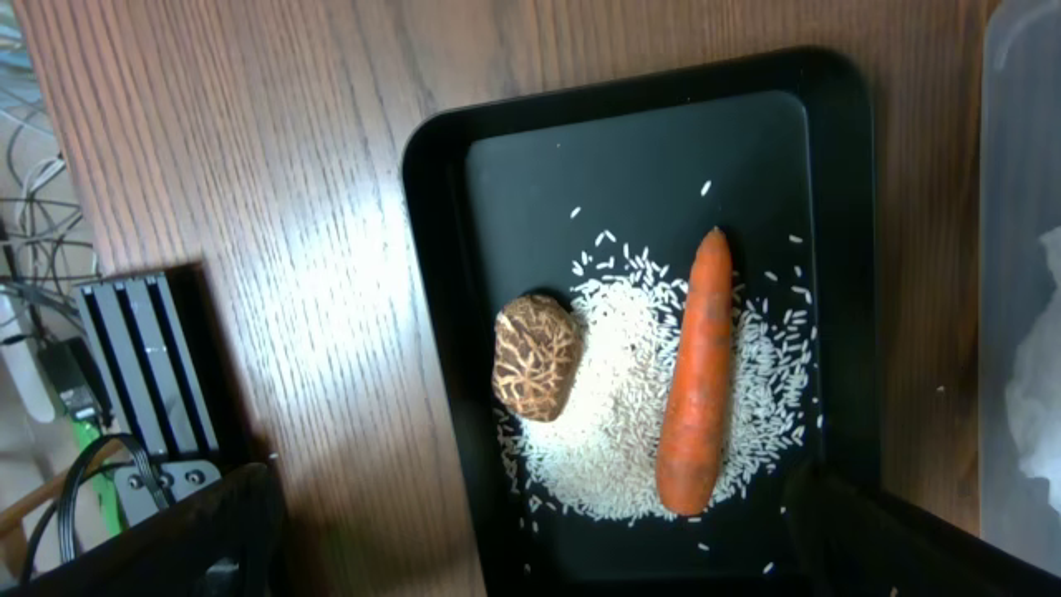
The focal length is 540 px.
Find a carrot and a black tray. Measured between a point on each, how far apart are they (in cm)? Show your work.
Carrot: pixel (693, 420), depth: about 25.1 cm
Black tray: pixel (753, 125), depth: about 23.9 cm
Offset across the image: about 13.6 cm
Depth offset = 25.1 - 23.9 = 1.2 cm
Distance = sqrt(offset across the image^2 + depth offset^2) = sqrt(13.6^2 + 1.2^2) = 13.7 cm
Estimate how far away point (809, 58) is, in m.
0.203
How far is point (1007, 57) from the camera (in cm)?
22.1
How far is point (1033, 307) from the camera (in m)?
0.241
